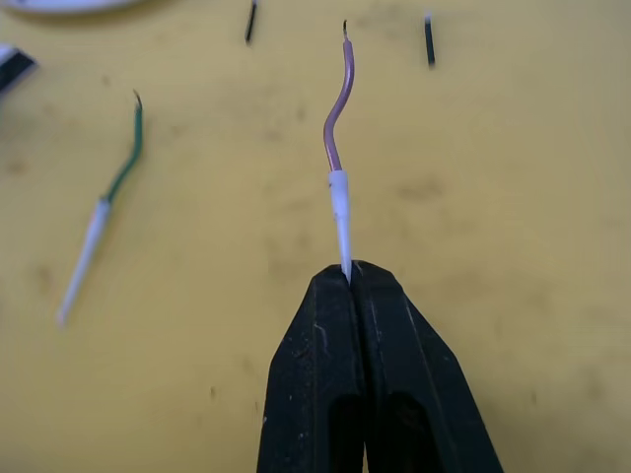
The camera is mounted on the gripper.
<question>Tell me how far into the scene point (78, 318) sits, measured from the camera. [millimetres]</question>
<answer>117 millimetres</answer>
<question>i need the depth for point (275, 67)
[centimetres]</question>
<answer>19.5 centimetres</answer>
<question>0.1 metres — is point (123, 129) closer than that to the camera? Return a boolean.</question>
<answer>false</answer>
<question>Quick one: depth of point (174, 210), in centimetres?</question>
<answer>14.1 centimetres</answer>
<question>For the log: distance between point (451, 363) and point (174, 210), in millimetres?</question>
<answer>111 millimetres</answer>
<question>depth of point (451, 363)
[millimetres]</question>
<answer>65 millimetres</answer>
